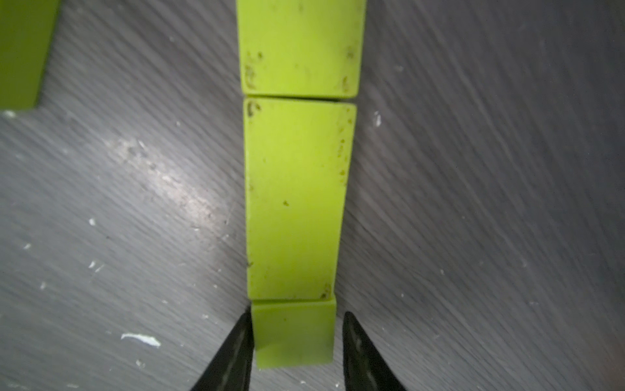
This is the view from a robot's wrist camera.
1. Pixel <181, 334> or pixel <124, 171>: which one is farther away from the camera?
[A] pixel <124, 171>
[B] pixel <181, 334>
B
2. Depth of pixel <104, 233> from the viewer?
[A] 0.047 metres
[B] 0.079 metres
B
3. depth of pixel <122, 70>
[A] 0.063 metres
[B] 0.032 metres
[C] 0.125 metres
A
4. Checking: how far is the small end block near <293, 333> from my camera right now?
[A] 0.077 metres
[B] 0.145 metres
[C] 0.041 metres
A
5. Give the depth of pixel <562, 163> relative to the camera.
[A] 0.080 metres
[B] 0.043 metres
A
